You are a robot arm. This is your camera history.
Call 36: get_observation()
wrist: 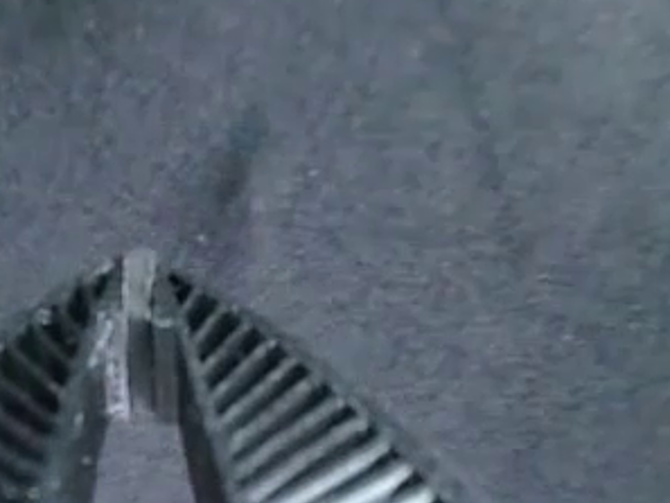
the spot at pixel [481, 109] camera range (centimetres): 15.4
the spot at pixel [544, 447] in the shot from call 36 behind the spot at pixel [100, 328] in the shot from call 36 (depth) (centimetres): 5.8
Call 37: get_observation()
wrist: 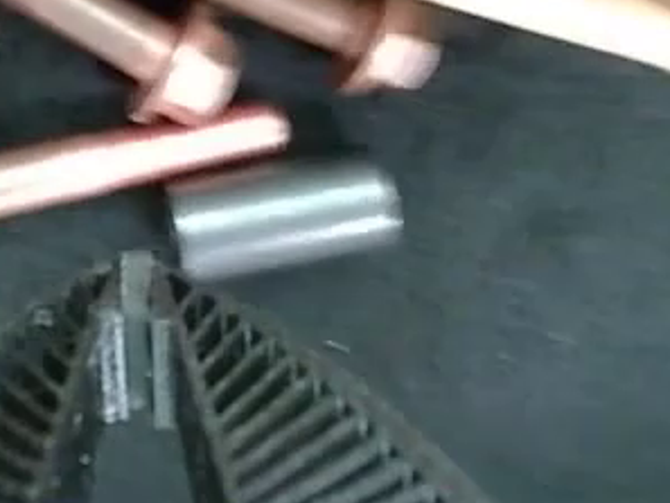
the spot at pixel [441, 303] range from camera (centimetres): 17.4
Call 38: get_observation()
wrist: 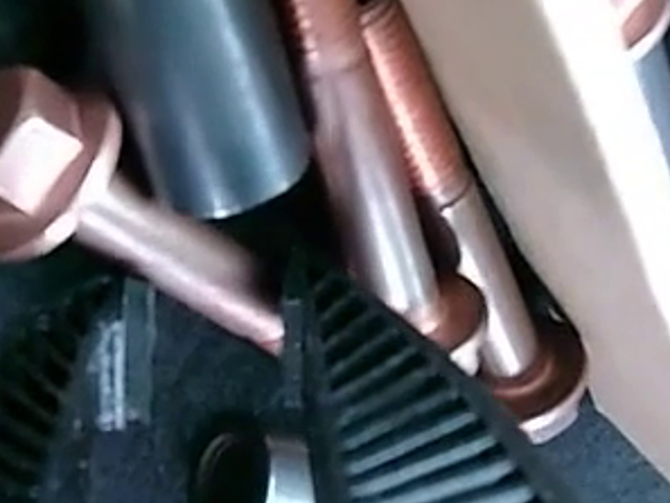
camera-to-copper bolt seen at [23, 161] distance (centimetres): 10.7
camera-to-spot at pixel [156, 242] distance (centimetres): 12.3
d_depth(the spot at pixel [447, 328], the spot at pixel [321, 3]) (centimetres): 3.4
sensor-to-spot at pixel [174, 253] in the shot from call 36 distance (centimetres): 14.8
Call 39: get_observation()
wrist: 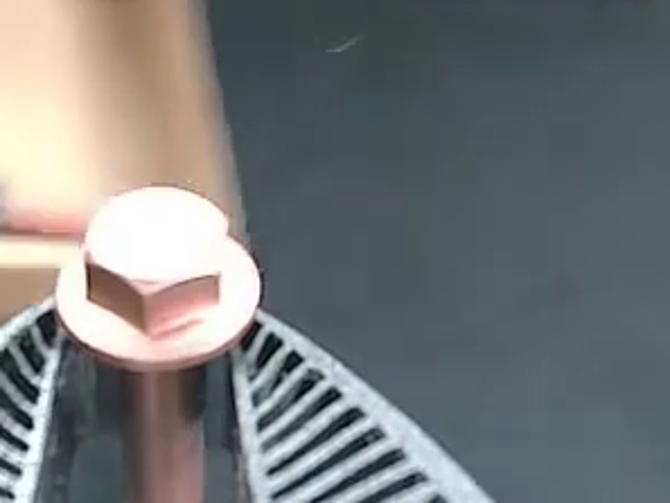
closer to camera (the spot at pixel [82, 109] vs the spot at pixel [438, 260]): spot at pixel [82, 109]
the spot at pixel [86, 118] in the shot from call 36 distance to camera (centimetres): 14.0
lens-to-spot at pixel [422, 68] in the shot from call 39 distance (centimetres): 41.6
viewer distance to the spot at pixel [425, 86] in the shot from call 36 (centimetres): 15.1
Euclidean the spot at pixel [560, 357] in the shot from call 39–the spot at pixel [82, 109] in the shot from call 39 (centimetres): 18.3
